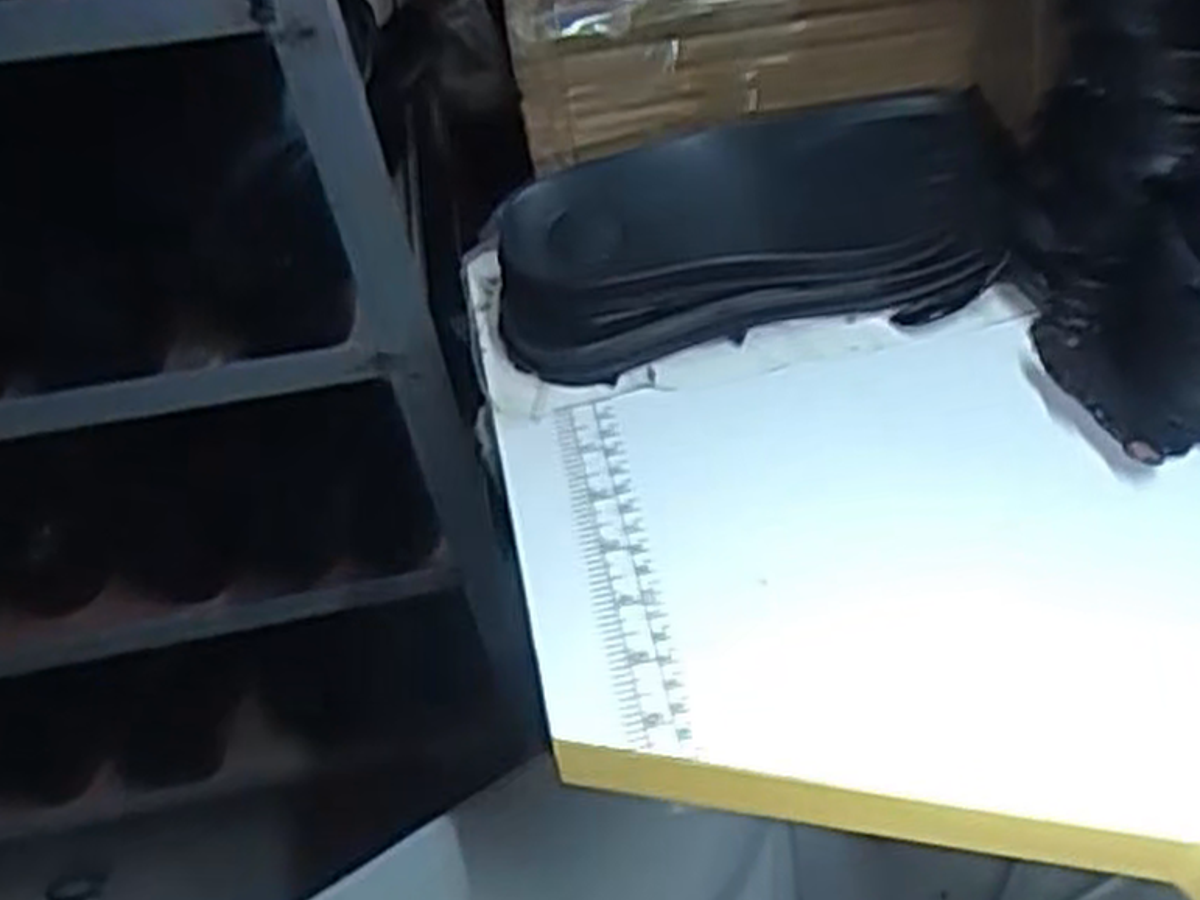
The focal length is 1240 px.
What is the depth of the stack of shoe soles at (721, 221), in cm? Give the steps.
Edges: (498, 290), (1011, 189)
True size ≈ 24.0 cm
Apparent size = √((1011 - 498)² + (290 - 189)²) = 523 px
Distance from the camera = focal length · true size / apparent size = 1240 · 24.0 / 523 = 56.9 cm
